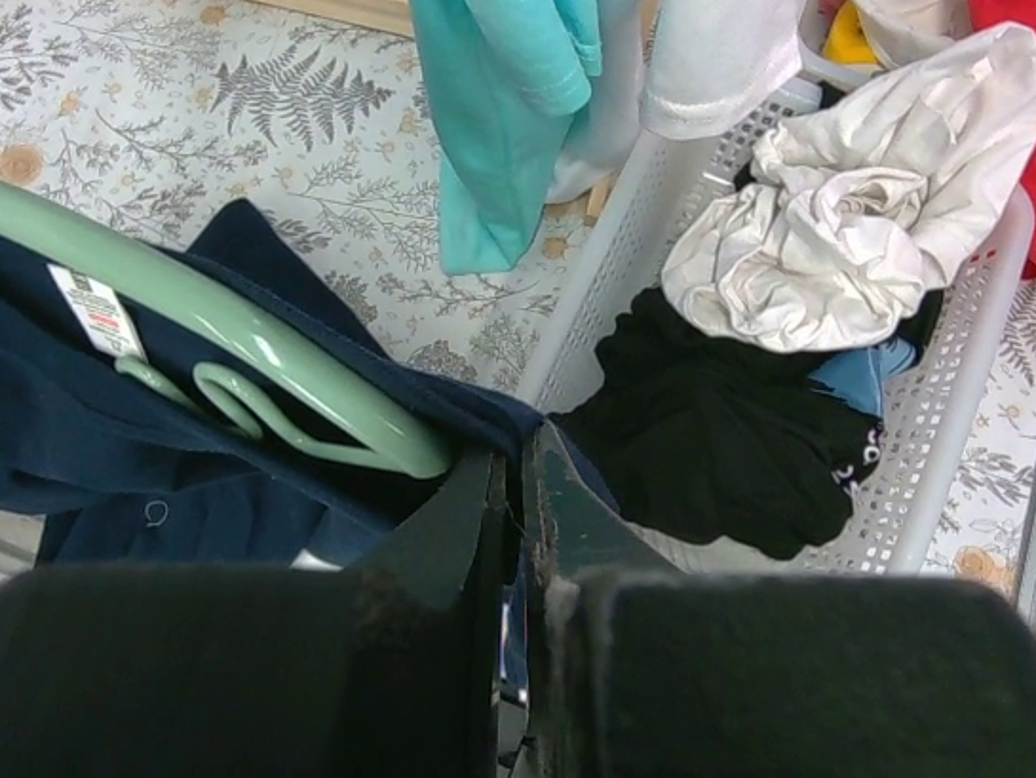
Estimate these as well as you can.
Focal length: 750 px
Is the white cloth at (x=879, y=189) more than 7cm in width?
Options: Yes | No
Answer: Yes
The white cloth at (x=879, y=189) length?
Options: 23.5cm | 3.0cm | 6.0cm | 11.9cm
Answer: 23.5cm
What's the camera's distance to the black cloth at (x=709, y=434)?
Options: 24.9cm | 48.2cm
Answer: 48.2cm
